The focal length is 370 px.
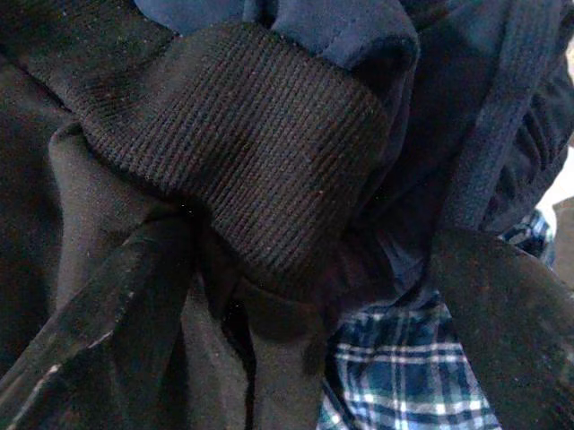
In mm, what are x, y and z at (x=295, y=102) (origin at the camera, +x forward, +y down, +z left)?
(77, -24, -1)

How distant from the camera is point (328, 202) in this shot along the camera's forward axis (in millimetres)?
82

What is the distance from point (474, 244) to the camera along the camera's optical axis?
0.274 feet

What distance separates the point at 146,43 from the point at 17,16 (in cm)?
3.8

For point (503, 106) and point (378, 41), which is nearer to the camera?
point (378, 41)

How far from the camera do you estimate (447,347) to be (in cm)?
13.5

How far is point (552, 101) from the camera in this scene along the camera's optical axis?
4.54 inches

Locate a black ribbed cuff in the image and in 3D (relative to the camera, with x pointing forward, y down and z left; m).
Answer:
(242, 161), at (0.080, -0.012, 0.010)

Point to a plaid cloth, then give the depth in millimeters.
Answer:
(404, 376), 140 millimeters

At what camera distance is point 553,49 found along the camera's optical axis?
0.10m

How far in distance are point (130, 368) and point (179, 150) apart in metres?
0.05

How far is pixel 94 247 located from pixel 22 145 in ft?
0.13

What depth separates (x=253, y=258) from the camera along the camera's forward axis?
0.281 ft

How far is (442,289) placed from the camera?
9.3 centimetres

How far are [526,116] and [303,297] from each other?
91 mm

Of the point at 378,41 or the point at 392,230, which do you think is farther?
the point at 392,230

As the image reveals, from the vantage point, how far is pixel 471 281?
3.12 inches

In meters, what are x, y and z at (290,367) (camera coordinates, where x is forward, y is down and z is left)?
(0.103, 0.044, 0.000)

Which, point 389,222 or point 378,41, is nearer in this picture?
point 378,41
